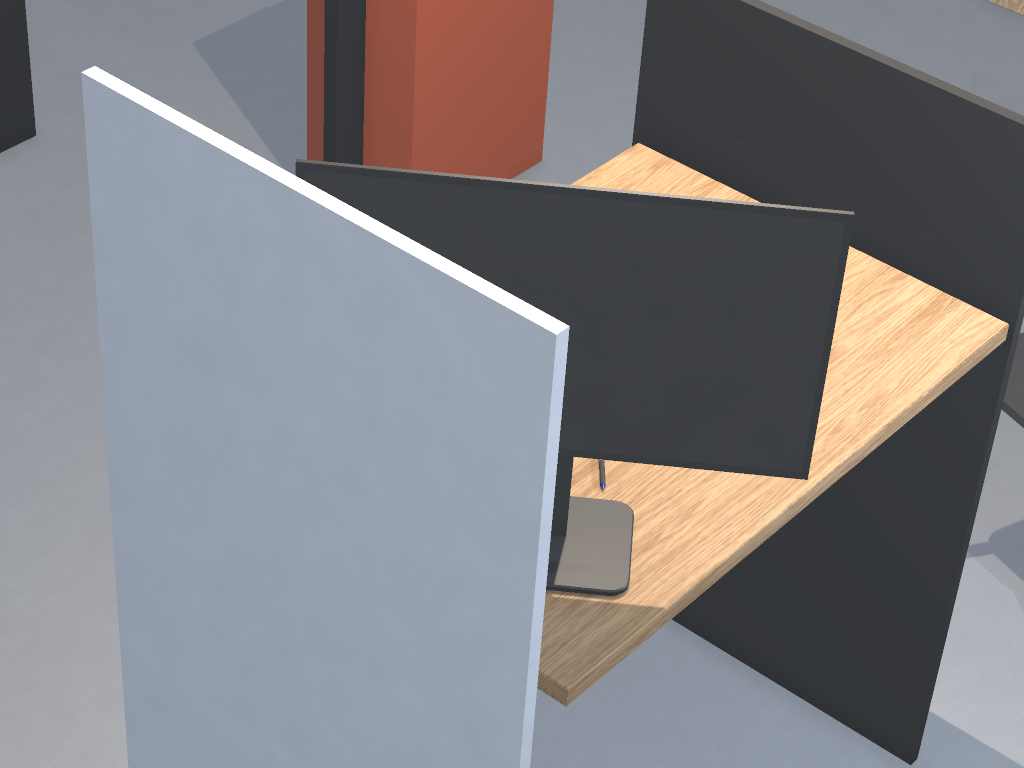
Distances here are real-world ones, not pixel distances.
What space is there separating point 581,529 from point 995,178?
80.7cm

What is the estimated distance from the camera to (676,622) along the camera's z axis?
408.9cm

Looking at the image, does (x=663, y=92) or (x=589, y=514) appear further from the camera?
(x=663, y=92)

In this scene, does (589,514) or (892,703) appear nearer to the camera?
(589,514)

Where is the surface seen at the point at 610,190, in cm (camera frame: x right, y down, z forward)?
(10.8, -21.3, 254.3)

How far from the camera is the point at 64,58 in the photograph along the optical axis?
548.0cm

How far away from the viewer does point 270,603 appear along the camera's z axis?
2842 millimetres

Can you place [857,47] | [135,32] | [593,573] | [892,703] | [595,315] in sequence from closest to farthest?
[595,315]
[593,573]
[857,47]
[892,703]
[135,32]

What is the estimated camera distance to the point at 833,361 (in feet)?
10.499

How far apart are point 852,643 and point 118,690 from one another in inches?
48.32

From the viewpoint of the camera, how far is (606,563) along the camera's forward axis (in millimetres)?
2835

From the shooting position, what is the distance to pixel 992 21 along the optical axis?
5.878 metres

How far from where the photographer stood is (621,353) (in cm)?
267.5

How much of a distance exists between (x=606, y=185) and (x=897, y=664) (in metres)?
0.933

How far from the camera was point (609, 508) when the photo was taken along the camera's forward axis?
2.916 m

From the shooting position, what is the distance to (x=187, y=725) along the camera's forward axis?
3127 mm

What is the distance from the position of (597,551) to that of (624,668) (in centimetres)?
117.9

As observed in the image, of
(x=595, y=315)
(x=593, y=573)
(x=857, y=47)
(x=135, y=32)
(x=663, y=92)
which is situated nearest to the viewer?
(x=595, y=315)

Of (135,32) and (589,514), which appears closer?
(589,514)

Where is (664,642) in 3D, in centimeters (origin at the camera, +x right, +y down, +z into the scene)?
(26.7, 45.2, 404.8)

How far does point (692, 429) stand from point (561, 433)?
0.156m

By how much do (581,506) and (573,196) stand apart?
0.516 metres

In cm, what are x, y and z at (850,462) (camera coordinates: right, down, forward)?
(44.7, 10.4, 305.1)
